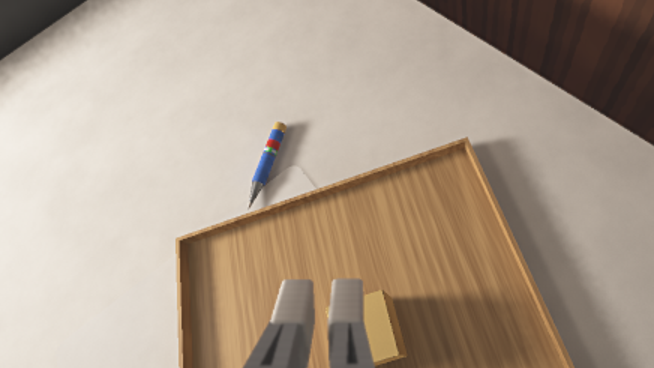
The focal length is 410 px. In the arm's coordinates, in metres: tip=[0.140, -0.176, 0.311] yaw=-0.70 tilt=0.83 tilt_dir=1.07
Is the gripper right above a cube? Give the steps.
Cube: pixel (381, 328)
Spot straight below the gripper: (423, 343)
Error right in the picture ≈ -0.024 m
Error up in the picture ≈ 0.008 m
Picture right, in the arm's axes = (cos(yaw), sin(yaw)) = (cos(-0.70), sin(-0.70)) = (0.765, -0.644)
Picture up, in the arm's axes = (-sin(yaw), cos(yaw)) = (0.644, 0.765)
Move = error right × picture right + error up × picture up = -0.024 × (0.765, -0.644) + 0.008 × (0.644, 0.765) = (-0.013, 0.022) m
Goal = tip + move = (0.140, -0.176) + (-0.013, 0.022) = (0.127, -0.154) m
Length of the move = √((-0.013)² + 0.022²) = 0.026 m
Lined up (within 0.02 m)? 0.026 ≥ 0.02, so no
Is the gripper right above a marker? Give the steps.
Marker: pixel (267, 159)
Spot straight below the gripper: (423, 343)
Error right in the picture ≈ -0.144 m
Error up in the picture ≈ 0.171 m
Picture right, in the arm's axes = (cos(yaw), sin(yaw)) = (cos(-0.70), sin(-0.70)) = (0.765, -0.644)
Picture up, in the arm's axes = (-sin(yaw), cos(yaw)) = (0.644, 0.765)
Move = error right × picture right + error up × picture up = -0.144 × (0.765, -0.644) + 0.171 × (0.644, 0.765) = (0.000, 0.224) m
Goal = tip + move = (0.140, -0.176) + (0.000, 0.224) = (0.140, 0.048) m
Length of the move = √(0.000² + 0.224²) = 0.224 m
Lined up (within 0.02 m)? 0.224 ≥ 0.02, so no
